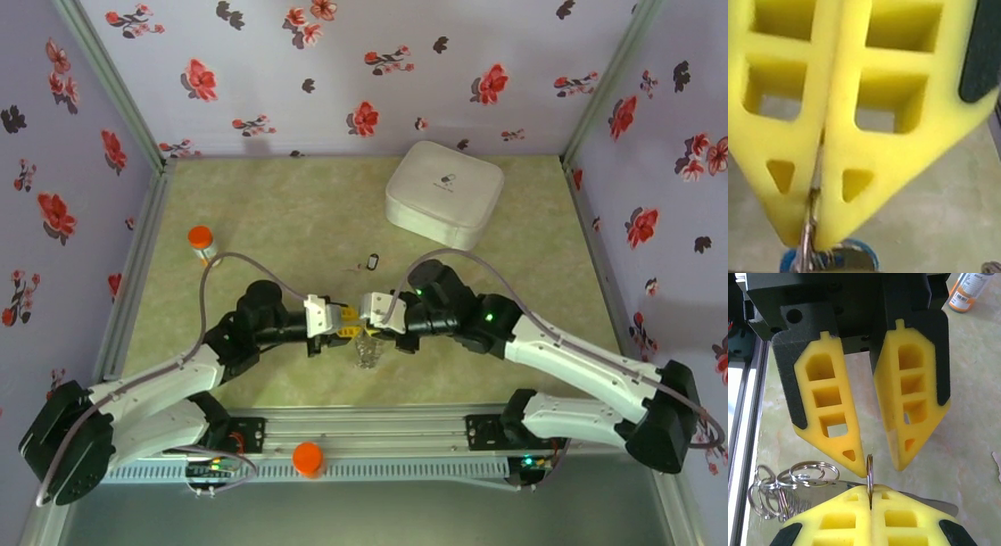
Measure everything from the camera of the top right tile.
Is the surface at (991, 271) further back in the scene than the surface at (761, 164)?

yes

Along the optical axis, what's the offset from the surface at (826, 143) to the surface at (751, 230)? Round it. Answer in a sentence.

My estimate is 24 centimetres.

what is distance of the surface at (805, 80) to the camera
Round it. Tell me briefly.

Roughly 8 centimetres from the viewpoint.

